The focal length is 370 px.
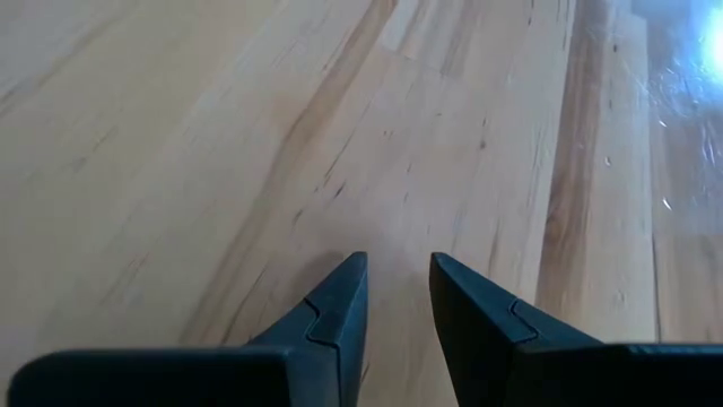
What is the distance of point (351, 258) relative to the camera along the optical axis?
10.0cm

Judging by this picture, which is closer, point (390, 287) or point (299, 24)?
point (390, 287)

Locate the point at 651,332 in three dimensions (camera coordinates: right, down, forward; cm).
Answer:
(9.3, 4.2, 12.0)

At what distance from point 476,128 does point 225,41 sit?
0.095 metres

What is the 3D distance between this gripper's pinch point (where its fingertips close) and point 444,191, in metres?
0.031

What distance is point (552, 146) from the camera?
14.2 cm

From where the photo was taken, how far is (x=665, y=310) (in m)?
0.125

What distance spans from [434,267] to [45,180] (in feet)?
0.348

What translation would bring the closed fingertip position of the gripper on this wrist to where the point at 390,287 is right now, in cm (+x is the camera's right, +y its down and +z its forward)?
(-0.4, 0.5, -0.3)

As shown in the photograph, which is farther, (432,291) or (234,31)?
(234,31)

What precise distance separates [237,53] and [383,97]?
5.3cm

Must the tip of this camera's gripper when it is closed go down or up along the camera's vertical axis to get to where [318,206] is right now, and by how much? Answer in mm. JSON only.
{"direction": "up", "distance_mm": 18}

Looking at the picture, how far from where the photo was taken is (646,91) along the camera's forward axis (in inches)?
6.63

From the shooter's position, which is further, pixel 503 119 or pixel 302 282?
pixel 503 119

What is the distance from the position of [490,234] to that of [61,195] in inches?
4.89

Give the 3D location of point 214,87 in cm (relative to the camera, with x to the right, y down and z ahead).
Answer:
(-5.0, -3.8, 11.8)

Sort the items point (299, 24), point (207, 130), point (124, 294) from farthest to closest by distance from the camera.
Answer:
point (299, 24) > point (207, 130) > point (124, 294)

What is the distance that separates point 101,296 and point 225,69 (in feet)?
0.253

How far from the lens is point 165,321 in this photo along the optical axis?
0.090 metres

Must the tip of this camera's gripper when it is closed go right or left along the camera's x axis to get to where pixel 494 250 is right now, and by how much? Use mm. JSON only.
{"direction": "right", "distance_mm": 30}

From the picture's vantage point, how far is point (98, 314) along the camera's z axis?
0.087 metres

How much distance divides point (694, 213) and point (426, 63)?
0.401ft

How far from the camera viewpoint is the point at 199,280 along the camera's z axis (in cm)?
9.5

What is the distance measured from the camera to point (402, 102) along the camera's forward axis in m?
0.133

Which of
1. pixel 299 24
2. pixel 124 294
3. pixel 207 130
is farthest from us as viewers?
pixel 299 24

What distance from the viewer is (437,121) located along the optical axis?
134mm

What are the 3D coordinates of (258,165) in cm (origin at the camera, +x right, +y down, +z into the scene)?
(-3.4, -1.2, 11.1)
